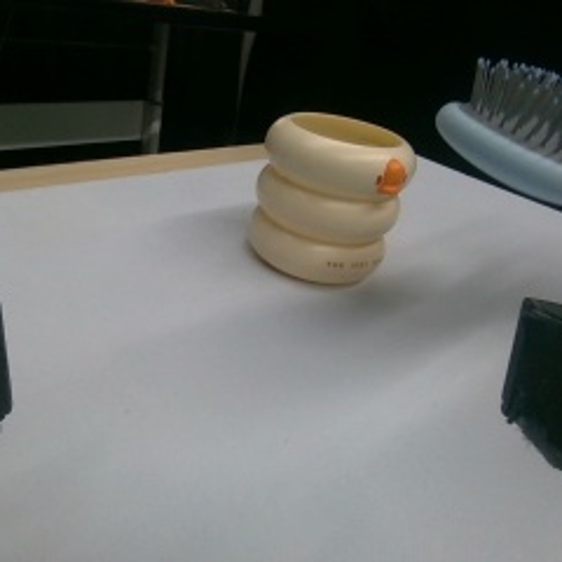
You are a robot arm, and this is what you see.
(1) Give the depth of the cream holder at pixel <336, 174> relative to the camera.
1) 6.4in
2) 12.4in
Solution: 2
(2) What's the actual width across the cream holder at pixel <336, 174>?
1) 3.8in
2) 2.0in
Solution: 1
